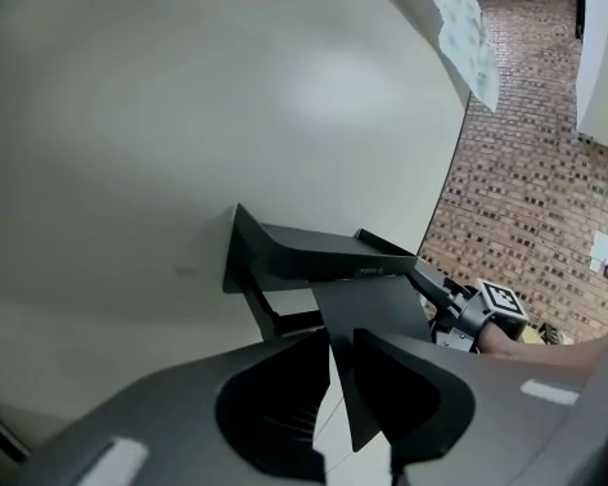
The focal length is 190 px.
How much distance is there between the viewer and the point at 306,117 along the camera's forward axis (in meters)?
0.179

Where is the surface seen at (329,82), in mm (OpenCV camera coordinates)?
(21, -173, 172)

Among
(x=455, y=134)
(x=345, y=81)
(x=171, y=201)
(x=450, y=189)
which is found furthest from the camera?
(x=450, y=189)

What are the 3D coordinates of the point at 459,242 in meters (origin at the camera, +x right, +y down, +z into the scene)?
(1.483, 0.000, 1.494)

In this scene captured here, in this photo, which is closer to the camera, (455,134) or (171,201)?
(171,201)

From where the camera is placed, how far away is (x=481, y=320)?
0.147 metres

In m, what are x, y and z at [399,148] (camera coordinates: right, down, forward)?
(0.141, -0.147, 0.255)

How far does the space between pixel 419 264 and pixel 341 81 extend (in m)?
0.240

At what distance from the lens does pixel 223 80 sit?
0.134m

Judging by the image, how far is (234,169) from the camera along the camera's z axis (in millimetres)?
171

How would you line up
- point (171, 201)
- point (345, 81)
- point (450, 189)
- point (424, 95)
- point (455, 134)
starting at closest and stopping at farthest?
point (171, 201)
point (345, 81)
point (424, 95)
point (455, 134)
point (450, 189)

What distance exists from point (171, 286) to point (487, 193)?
88.88 inches

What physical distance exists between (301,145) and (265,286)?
0.164 metres

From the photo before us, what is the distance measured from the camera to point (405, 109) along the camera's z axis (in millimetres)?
231

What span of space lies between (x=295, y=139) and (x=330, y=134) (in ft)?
0.148

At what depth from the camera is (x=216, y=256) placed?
19.4cm

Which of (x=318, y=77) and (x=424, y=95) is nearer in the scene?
(x=318, y=77)

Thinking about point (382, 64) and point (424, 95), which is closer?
point (382, 64)

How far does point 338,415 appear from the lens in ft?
1.575

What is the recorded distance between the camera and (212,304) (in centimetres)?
21.0

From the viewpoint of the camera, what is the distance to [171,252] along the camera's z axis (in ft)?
0.561

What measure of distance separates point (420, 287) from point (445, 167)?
30.7cm

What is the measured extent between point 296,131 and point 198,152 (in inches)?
3.69
